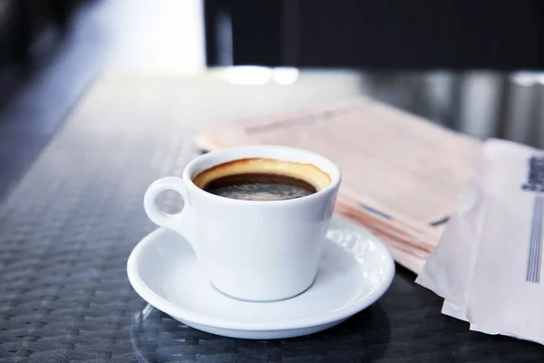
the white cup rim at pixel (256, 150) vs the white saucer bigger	the white saucer
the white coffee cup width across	8.2 centimetres
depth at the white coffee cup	53.1 centimetres
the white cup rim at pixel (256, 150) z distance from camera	60.3 centimetres
